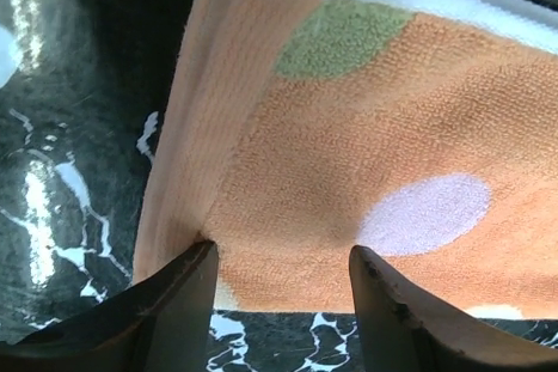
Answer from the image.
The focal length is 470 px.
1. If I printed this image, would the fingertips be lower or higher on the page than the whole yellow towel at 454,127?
lower
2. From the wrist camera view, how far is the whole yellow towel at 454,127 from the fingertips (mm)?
64
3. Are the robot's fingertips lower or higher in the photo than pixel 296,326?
higher
